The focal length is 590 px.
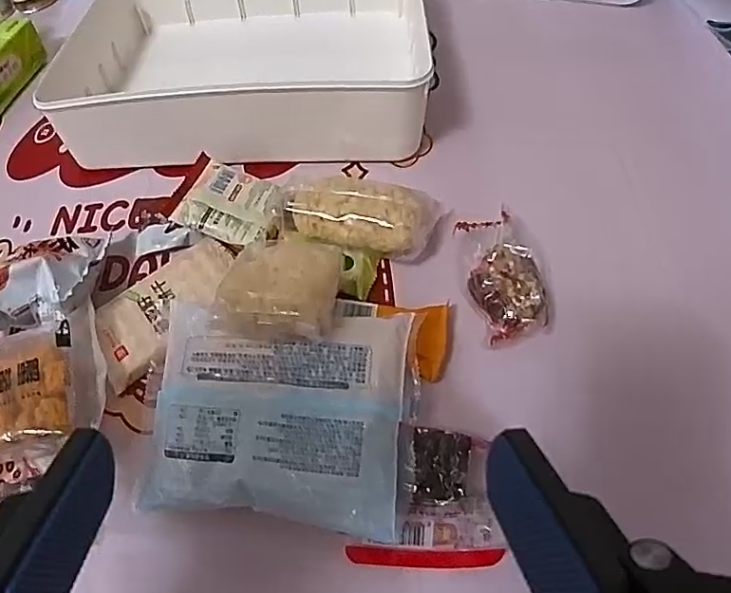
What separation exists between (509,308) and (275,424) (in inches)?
6.36

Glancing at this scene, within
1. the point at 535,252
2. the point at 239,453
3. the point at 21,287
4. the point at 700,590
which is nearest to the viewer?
the point at 700,590

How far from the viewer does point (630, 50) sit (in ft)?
1.785

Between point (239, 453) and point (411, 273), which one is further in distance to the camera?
point (411, 273)

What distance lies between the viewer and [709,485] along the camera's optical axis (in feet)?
1.016

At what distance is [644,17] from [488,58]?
0.244 m

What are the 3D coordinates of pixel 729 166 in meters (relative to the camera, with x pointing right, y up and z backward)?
(0.342, 0.115, -0.453)

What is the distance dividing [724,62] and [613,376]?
45.2 centimetres

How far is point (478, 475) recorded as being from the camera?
0.310 m

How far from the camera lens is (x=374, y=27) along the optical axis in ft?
1.832

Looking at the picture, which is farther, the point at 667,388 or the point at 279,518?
the point at 667,388

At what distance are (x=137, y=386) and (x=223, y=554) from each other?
125 mm

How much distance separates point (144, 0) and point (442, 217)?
416mm

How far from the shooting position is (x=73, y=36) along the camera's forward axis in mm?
439

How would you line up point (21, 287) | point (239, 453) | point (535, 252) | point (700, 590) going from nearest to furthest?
1. point (700, 590)
2. point (239, 453)
3. point (21, 287)
4. point (535, 252)

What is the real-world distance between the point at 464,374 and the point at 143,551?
0.222 m

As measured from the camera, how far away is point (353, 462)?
290 millimetres

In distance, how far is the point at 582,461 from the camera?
325 mm

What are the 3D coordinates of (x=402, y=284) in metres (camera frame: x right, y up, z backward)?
(0.026, 0.008, -0.394)

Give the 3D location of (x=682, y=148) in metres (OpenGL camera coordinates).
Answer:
(0.294, 0.131, -0.464)

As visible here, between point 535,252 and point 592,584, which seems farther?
point 535,252

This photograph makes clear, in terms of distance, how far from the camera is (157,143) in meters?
0.428

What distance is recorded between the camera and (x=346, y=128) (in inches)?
16.37
